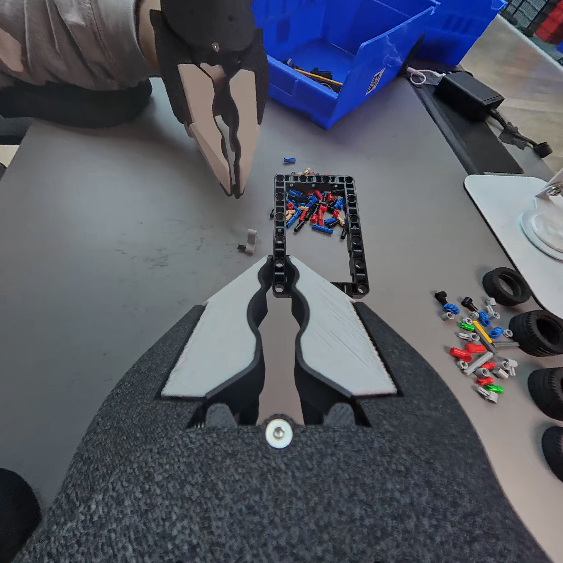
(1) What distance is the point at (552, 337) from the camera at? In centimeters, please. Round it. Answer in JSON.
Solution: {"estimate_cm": 23}
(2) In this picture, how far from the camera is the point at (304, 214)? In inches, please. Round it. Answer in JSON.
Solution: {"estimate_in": 11}
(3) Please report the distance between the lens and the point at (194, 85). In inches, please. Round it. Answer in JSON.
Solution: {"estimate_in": 8}
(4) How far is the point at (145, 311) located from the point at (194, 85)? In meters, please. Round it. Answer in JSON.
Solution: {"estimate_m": 0.19}
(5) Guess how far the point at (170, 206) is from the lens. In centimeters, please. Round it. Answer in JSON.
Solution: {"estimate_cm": 25}
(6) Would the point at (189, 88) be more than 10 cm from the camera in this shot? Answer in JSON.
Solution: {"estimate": true}
